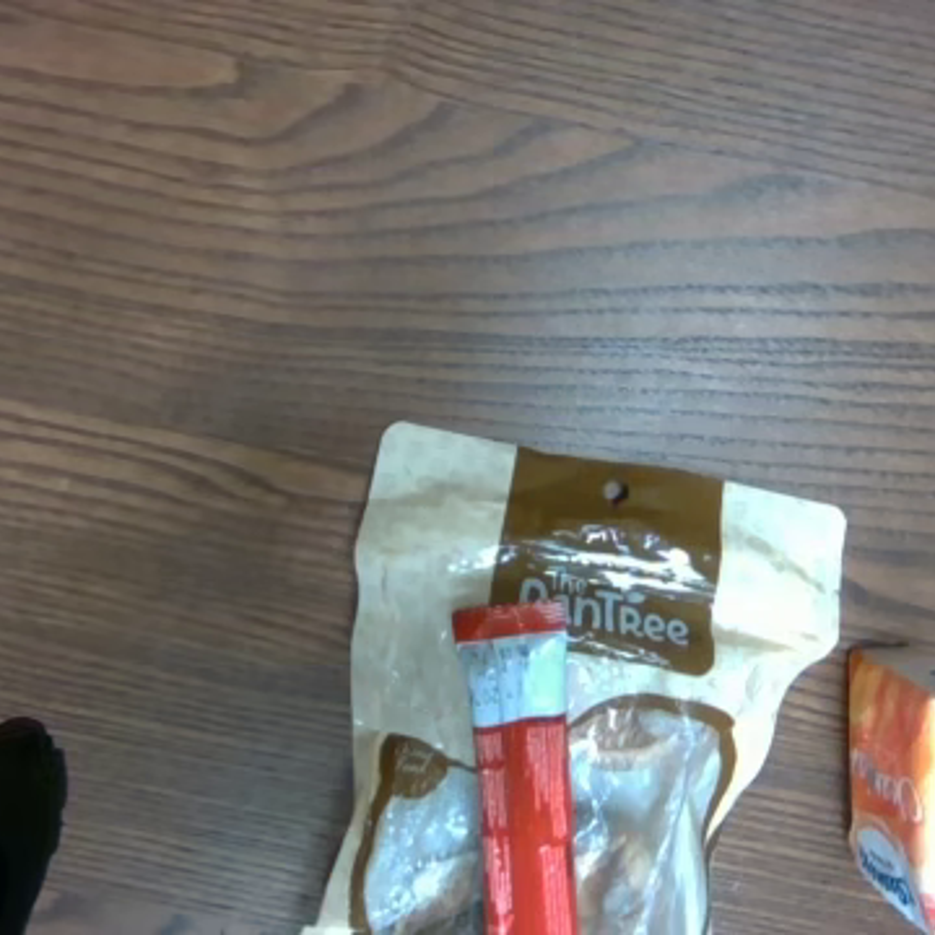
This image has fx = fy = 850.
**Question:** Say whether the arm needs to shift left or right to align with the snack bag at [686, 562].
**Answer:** right

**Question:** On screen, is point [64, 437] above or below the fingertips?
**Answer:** above

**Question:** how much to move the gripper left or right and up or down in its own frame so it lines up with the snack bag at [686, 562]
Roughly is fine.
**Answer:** 6 cm to the right and 7 cm down

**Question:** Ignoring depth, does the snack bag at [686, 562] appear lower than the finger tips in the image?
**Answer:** no

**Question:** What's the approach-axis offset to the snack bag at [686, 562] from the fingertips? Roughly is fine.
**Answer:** 15 cm

